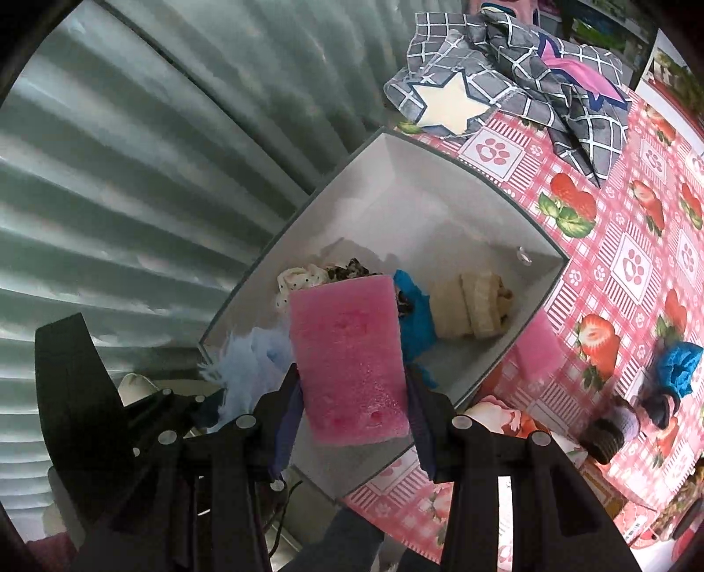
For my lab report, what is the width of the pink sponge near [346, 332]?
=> 0.041m.
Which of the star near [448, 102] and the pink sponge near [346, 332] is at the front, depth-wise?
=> The pink sponge.
